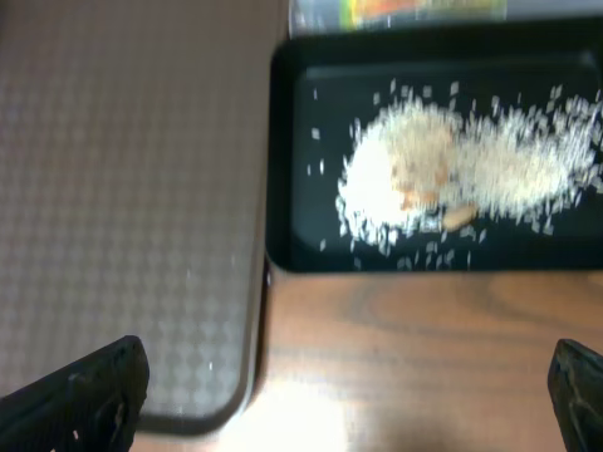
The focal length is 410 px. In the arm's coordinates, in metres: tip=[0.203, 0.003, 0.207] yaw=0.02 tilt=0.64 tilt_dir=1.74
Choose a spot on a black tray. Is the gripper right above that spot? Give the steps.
Black tray: at (513, 58)
Going straight down, the gripper lands at: (374, 328)
Gap right in the image ≈ 0.113 m
Gap up in the image ≈ 0.214 m
Image right, in the arm's axes = (cos(yaw), sin(yaw)) = (cos(0.02), sin(0.02)) = (1.000, 0.020)
Image up, in the arm's axes = (-sin(yaw), cos(yaw)) = (-0.020, 1.000)
Move = gap right × image right + gap up × image up = 0.113 × (1.000, 0.020) + 0.214 × (-0.020, 1.000) = (0.109, 0.216) m
Target = tip + move = (0.203, 0.003) + (0.109, 0.216) = (0.312, 0.219) m
Length of the move = √(0.109² + 0.216²) = 0.242 m
Lined up (within 0.02 m)? 0.242 ≥ 0.02, so no
